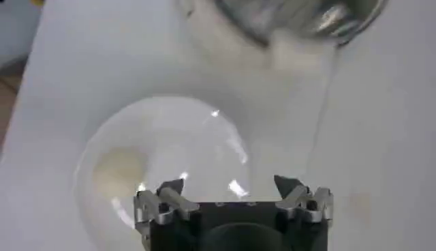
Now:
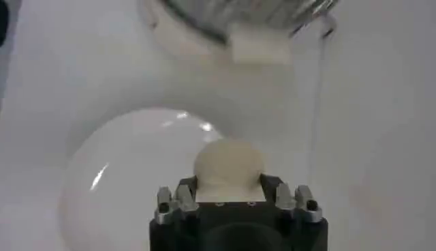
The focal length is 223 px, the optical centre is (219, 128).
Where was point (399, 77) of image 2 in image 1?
[396, 96]
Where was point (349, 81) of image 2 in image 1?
[353, 93]
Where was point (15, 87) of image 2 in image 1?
[40, 56]
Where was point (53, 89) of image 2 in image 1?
[78, 63]
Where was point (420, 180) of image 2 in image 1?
[397, 191]
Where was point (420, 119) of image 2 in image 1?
[406, 137]
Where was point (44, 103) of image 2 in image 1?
[68, 76]
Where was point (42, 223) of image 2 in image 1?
[56, 194]
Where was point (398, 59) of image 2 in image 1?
[398, 79]
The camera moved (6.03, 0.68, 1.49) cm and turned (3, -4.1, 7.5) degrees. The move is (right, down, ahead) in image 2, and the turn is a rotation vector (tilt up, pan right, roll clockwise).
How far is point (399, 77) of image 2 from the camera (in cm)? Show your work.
In image 1: (396, 96)
Lens distortion: small
Corrected for the turn = (396, 96) rotated by (-3, 4.1, -7.5) degrees = (416, 81)
Shift in x = 416 - 399 = 17 px
Pixels from centre = 416 - 219 = 197 px
Depth = (focal length * move right - pixels from centre * move ahead) / shift = (223 * 6.03 - 197 * 1.49) / 17 = (1344.69 - 293.53) / 17 = 1051.16 / 17 = 61.8 cm
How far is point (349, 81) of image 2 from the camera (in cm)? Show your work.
In image 1: (353, 93)
Lens distortion: small
Corrected for the turn = (353, 93) rotated by (-3, 4.1, -7.5) degrees = (369, 85)
Shift in x = 369 - 349 = 20 px
Pixels from centre = 369 - 219 = 150 px
Depth = (focal length * move right - pixels from centre * move ahead) / shift = (223 * 6.03 - 150 * 1.49) / 20 = (1344.69 - 223.5) / 20 = 1121.19 / 20 = 56.1 cm
